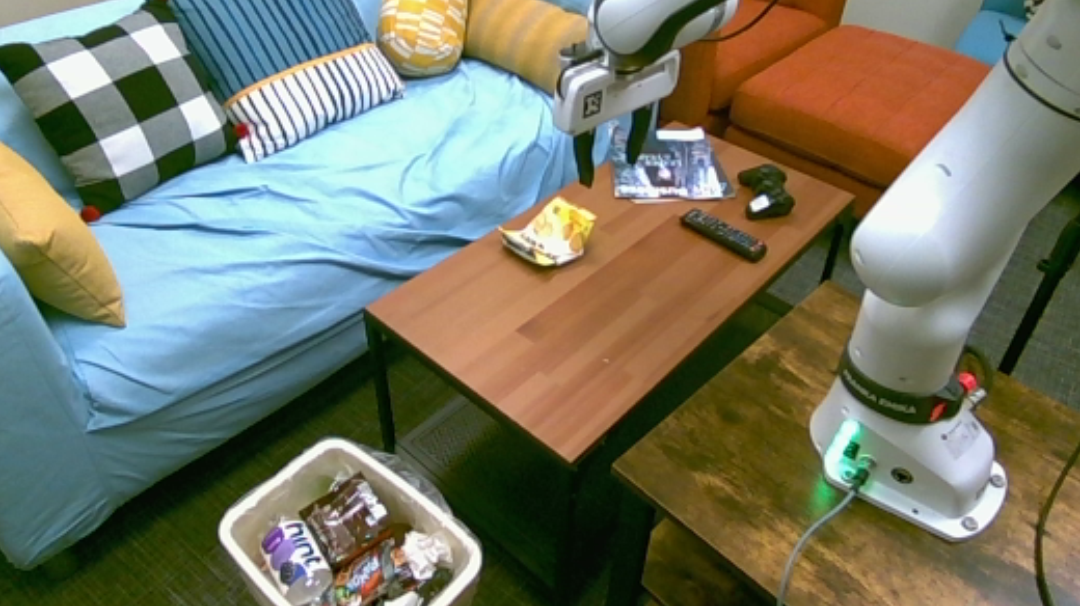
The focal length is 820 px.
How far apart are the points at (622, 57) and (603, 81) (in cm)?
14.2
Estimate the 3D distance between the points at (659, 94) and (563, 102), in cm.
16.7
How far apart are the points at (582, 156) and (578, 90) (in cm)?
11.9
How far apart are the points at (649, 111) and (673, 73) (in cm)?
5.9
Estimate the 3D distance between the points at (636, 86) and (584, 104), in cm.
9.3
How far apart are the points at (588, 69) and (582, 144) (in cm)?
10.5
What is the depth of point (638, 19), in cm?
83.2
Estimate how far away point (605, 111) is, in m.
1.036
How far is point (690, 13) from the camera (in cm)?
80.3
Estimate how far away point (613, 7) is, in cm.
84.5
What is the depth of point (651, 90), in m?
1.080
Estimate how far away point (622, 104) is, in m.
1.053
